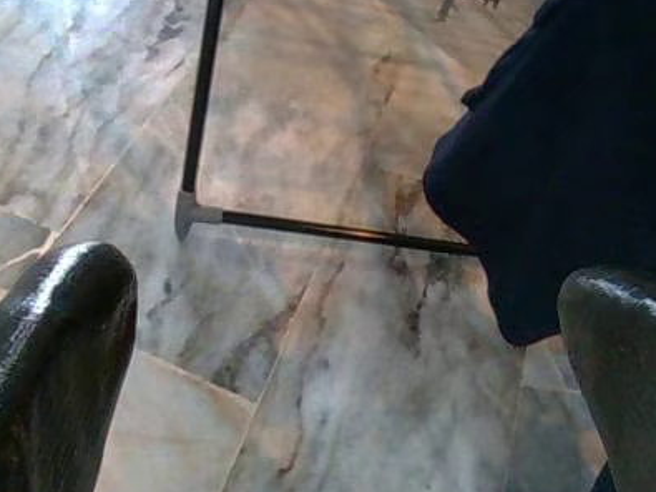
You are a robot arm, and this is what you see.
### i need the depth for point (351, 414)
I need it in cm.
78.2 cm

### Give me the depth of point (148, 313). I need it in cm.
77.6 cm

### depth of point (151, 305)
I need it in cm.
78.4 cm

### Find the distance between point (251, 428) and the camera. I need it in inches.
29.1 in

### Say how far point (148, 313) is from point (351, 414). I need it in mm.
264 mm

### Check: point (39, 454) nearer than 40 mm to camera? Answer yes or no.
No

